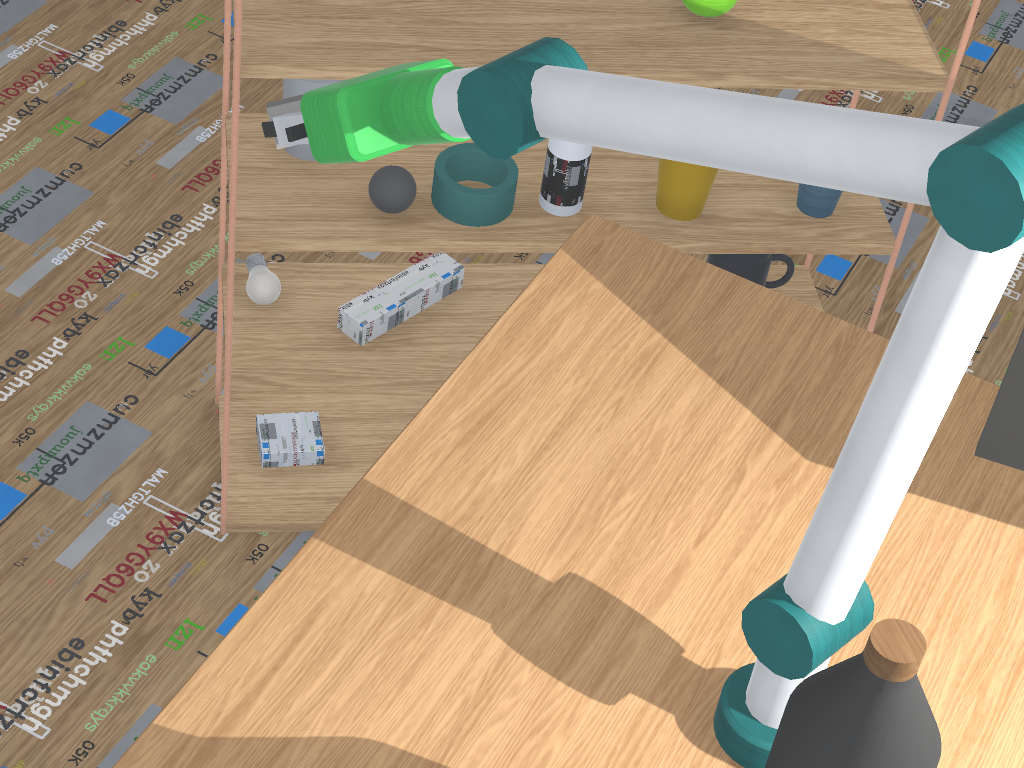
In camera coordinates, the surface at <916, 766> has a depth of 1.08 metres.
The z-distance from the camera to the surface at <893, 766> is 1.07 metres.
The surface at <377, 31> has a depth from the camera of 2.22 metres.
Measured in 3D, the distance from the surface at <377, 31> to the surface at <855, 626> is 1.14 metres.
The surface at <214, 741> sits 1.33 metres from the camera.
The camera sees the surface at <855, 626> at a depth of 1.29 metres.
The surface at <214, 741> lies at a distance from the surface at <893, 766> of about 0.48 metres.
